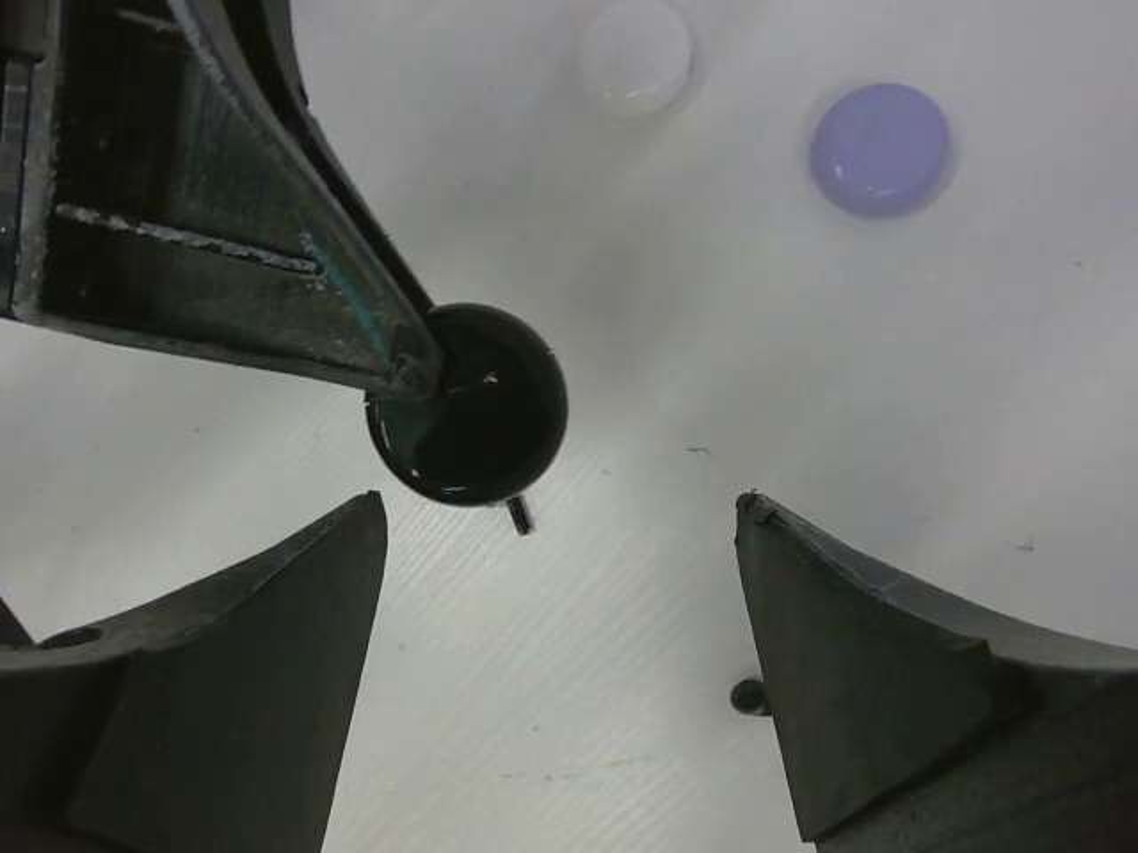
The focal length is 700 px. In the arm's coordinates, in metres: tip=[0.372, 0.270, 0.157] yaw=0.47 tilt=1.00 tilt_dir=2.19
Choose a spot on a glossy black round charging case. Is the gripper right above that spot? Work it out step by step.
Glossy black round charging case: at (472, 427)
Spot straight below the gripper: (641, 500)
Gap right in the picture ~ -0.022 m
Gap up in the picture ~ 0.018 m
Picture right, in the arm's axes = (cos(yaw), sin(yaw)) = (cos(0.47), sin(0.47)) = (0.892, 0.453)
Picture up, in the arm's axes = (-sin(yaw), cos(yaw)) = (-0.453, 0.892)
Move = gap right * picture right + gap up * picture up = -0.022 * (0.892, 0.453) + 0.018 * (-0.453, 0.892) = (-0.028, 0.006) m
New position = tip + move = (0.372, 0.270) + (-0.028, 0.006) = (0.344, 0.276) m
Distance to move = sqrt((-0.028)**2 + 0.006**2) = 0.029 m
Lined up (within 0.02 m)? 0.029 >= 0.02, so no
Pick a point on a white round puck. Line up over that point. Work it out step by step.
White round puck: at (633, 54)
Spot straight below the gripper: (641, 500)
Gap right in the picture ~ 0.002 m
Gap up in the picture ~ 0.183 m
Picture right, in the arm's axes = (cos(yaw), sin(yaw)) = (cos(0.47), sin(0.47)) = (0.892, 0.453)
Picture up, in the arm's axes = (-sin(yaw), cos(yaw)) = (-0.453, 0.892)
Move = gap right * picture right + gap up * picture up = 0.002 * (0.892, 0.453) + 0.183 * (-0.453, 0.892) = (-0.081, 0.164) m
New position = tip + move = (0.372, 0.270) + (-0.081, 0.164) = (0.291, 0.434) m
Distance to move = sqrt((-0.081)**2 + 0.164**2) = 0.183 m
Lined up before moving (within 0.02 m)? 0.183 >= 0.02, so no
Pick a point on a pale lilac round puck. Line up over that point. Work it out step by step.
Pale lilac round puck: at (881, 148)
Spot straight below the gripper: (641, 500)
Gap right in the picture ~ 0.094 m
Gap up in the picture ~ 0.130 m
Picture right, in the arm's axes = (cos(yaw), sin(yaw)) = (cos(0.47), sin(0.47)) = (0.892, 0.453)
Picture up, in the arm's axes = (-sin(yaw), cos(yaw)) = (-0.453, 0.892)
Move = gap right * picture right + gap up * picture up = 0.094 * (0.892, 0.453) + 0.130 * (-0.453, 0.892) = (0.025, 0.159) m
New position = tip + move = (0.372, 0.270) + (0.025, 0.159) = (0.397, 0.429) m
Distance to move = sqrt(0.025**2 + 0.159**2) = 0.161 m
Lined up before moving (within 0.02 m)? 0.161 >= 0.02, so no
